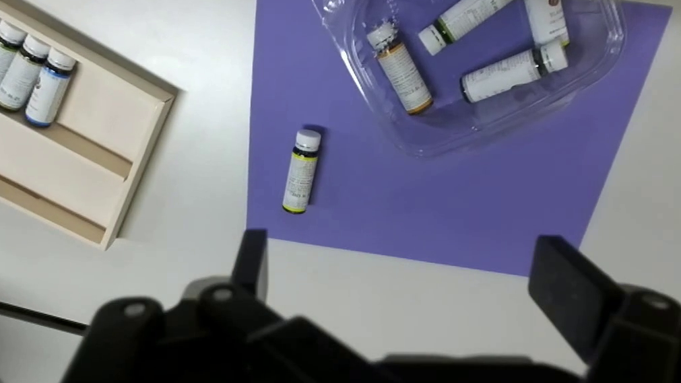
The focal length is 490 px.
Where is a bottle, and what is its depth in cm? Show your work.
Position in the image: (300, 179)
Edges: (294, 212), (310, 129)
Size in the image = sqrt((310 - 294)**2 + (212 - 129)**2) = 85 px
Physical size ~ 8.1 cm
Distance = focal length * physical size / size in the image = 490 * 8.1 / 85 = 46.7 cm
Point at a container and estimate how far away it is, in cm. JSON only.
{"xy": [465, 125], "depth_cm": 44.0}
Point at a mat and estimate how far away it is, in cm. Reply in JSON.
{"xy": [415, 205], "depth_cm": 47.9}
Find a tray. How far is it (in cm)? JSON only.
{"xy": [5, 141], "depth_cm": 49.6}
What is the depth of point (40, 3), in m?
0.438
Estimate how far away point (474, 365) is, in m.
0.095
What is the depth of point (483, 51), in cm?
41.2
